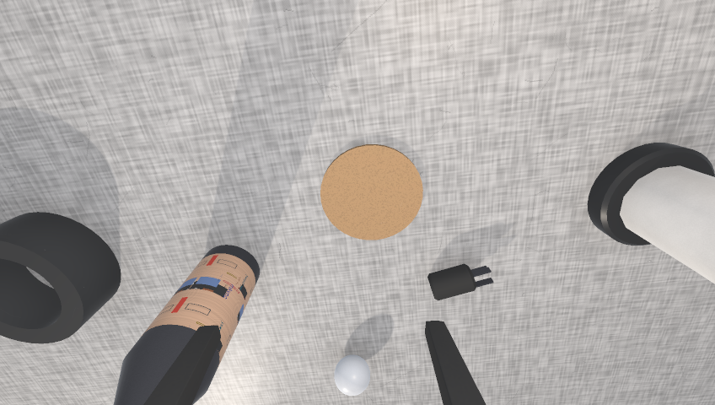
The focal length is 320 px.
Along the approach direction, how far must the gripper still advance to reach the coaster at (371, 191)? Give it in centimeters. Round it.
18
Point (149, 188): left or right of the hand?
left
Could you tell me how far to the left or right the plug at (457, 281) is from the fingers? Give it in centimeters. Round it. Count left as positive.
-11
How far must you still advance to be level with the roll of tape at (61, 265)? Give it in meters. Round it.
0.14
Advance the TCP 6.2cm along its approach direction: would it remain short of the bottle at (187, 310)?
yes
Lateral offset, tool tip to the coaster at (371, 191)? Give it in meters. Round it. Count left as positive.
-0.03
